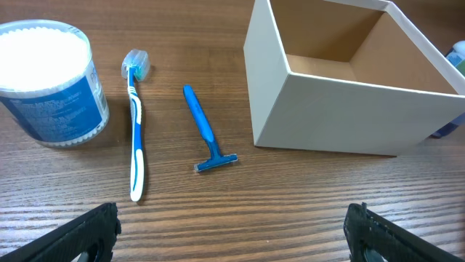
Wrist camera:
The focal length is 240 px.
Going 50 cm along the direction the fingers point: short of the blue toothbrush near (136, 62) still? no
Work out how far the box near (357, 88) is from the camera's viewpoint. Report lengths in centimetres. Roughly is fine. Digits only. 20
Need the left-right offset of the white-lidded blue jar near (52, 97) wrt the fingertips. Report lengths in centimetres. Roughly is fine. left 13
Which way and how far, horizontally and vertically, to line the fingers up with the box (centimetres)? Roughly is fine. right 11, up 2
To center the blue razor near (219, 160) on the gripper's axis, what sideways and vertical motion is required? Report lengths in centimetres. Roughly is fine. left 1, down 6
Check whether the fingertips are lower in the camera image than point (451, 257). no
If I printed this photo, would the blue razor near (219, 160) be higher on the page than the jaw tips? yes
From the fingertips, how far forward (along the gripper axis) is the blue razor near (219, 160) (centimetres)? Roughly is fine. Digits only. 13
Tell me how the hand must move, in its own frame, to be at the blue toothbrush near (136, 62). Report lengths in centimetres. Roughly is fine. left 11, up 2, forward 21
